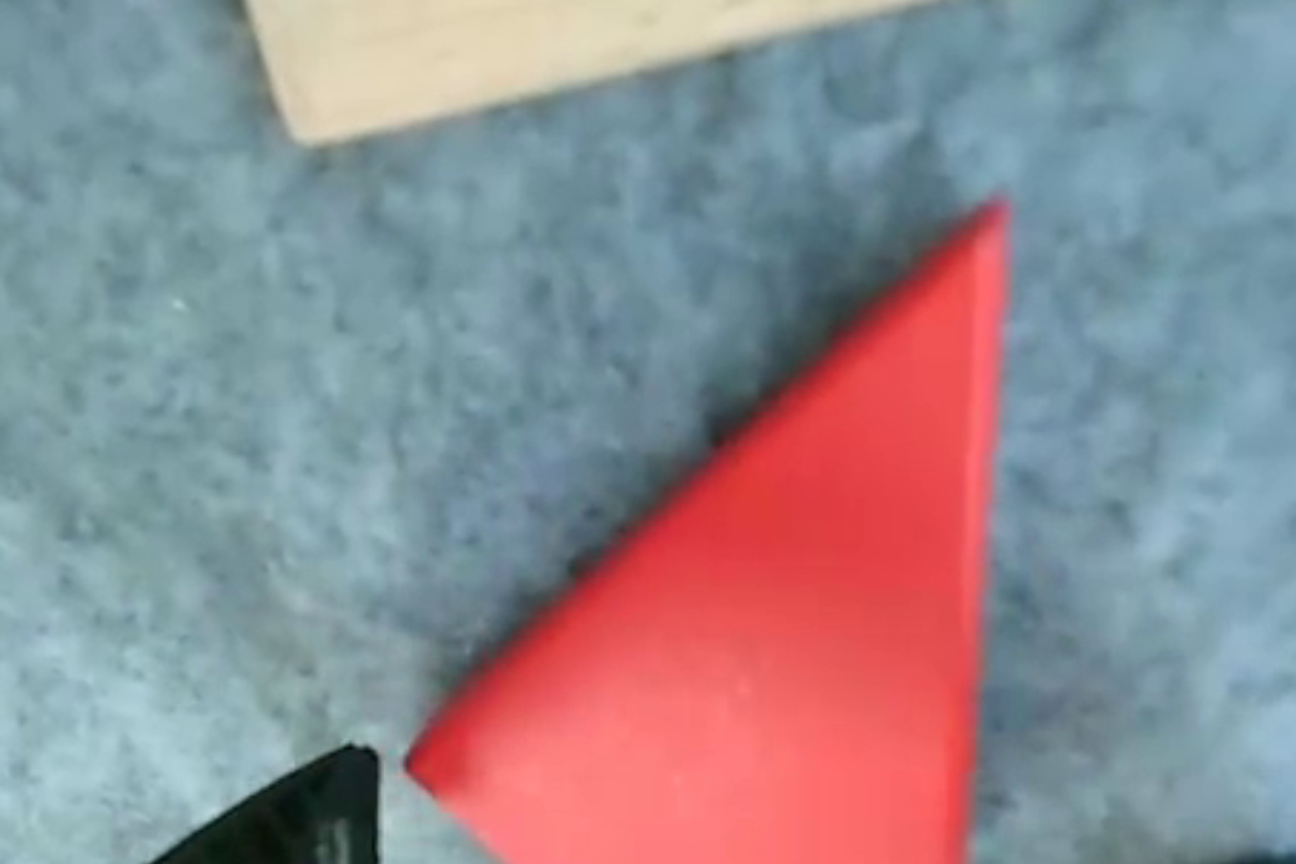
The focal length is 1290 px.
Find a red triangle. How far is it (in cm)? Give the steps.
Pixel: (713, 756)
Edge pixels: (470, 683), (975, 717)
Apparent span = √((975 - 470)² + (717 - 683)²) = 506 px
Actual span ≈ 4.1 cm
Distance = focal length × actual span / apparent span = 1290 × 4.1 / 506 = 10.5 cm
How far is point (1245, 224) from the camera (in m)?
0.08
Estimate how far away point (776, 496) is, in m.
0.09
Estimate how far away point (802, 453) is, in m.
0.09
